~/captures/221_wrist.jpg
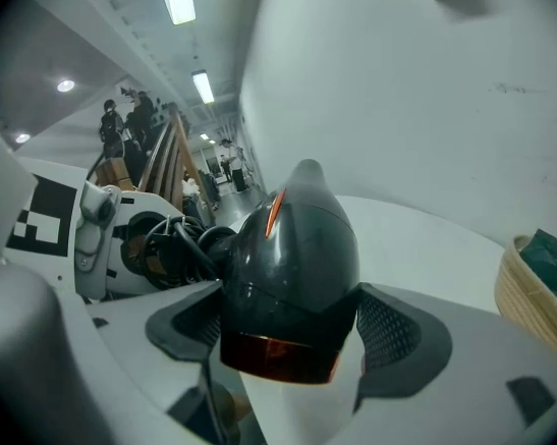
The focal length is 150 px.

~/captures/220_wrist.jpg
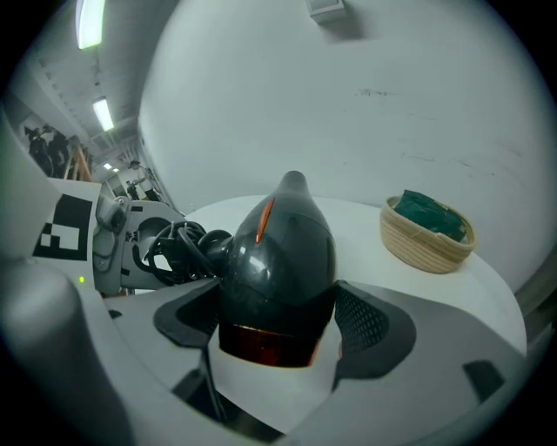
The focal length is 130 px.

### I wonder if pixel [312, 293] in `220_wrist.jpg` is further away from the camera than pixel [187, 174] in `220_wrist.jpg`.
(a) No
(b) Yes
a

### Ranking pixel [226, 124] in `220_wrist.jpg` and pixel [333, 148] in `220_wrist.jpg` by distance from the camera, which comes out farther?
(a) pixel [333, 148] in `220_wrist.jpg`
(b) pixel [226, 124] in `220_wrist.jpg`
b

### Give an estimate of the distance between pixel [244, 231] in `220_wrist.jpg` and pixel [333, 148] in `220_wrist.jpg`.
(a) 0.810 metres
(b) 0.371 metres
b

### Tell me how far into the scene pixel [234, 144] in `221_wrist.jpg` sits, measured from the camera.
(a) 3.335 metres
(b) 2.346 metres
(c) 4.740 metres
a

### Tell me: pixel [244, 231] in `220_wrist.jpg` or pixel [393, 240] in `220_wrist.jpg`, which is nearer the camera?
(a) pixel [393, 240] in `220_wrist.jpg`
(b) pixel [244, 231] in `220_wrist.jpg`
b

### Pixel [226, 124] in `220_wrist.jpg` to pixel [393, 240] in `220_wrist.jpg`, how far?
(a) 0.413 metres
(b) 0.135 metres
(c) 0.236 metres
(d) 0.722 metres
d

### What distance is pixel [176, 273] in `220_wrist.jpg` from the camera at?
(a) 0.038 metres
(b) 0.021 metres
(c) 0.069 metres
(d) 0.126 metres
d

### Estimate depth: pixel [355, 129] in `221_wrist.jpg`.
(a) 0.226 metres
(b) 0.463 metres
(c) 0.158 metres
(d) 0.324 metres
b

